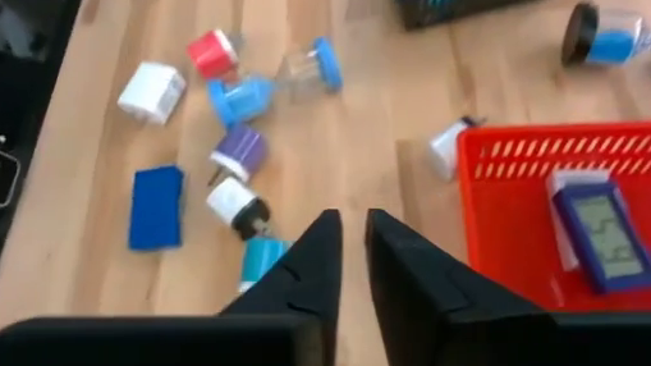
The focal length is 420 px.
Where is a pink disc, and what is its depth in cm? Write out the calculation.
Location: (211, 54)
Edge pixels: (200, 36), (227, 74)
Size in pixels = √((227 - 200)² + (74 - 36)²) = 47 px
Real size ≈ 3.9 cm
Distance from the camera = focal length × real size / size in pixels = 420 × 3.9 / 47 = 34.9 cm
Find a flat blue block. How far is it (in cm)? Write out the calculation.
Location: (155, 205)
Edge pixels: (154, 249), (157, 167)
Size in pixels = √((157 - 154)² + (249 - 167)²) = 82 px
Real size ≈ 6.3 cm
Distance from the camera = focal length × real size / size in pixels = 420 × 6.3 / 82 = 32.3 cm
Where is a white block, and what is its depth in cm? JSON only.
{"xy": [150, 90], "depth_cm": 34.5}
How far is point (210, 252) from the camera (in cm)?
30.3
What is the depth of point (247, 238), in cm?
28.6
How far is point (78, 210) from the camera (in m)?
0.337
